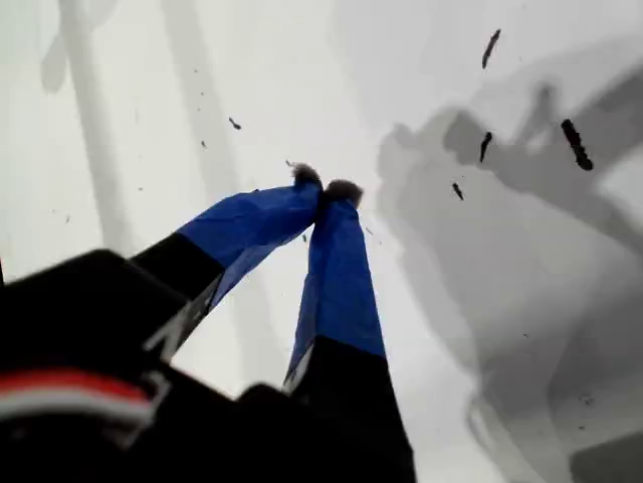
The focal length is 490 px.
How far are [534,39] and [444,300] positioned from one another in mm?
93

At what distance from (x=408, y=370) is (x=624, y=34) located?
5.53 inches

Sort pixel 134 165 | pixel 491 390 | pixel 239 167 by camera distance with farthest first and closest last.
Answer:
1. pixel 134 165
2. pixel 239 167
3. pixel 491 390

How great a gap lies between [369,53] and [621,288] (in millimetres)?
117

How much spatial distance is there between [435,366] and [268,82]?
0.496ft

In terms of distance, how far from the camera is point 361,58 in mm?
191

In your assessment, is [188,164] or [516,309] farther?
[188,164]

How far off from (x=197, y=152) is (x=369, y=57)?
0.150 meters

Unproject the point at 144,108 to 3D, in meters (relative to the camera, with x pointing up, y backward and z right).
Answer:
(0.095, -0.354, -0.124)

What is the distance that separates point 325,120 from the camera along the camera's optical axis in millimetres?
212

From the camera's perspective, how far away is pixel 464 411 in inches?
7.52

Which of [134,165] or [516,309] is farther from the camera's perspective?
[134,165]

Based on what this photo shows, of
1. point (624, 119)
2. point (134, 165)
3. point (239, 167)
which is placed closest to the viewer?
point (624, 119)

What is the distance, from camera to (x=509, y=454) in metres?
0.180

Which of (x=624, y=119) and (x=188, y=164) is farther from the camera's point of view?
(x=188, y=164)

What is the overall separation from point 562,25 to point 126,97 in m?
0.323

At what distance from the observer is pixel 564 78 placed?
0.140 meters

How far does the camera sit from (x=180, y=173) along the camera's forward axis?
32.7 centimetres

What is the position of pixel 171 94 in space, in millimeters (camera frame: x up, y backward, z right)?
(95, -319, -95)

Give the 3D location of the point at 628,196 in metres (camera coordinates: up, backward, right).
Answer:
(0.012, -0.135, 0.084)

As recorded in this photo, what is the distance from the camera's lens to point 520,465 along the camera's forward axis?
7.00 inches

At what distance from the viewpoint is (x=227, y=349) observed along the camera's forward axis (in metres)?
0.321

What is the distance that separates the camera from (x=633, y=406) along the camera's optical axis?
0.475 ft
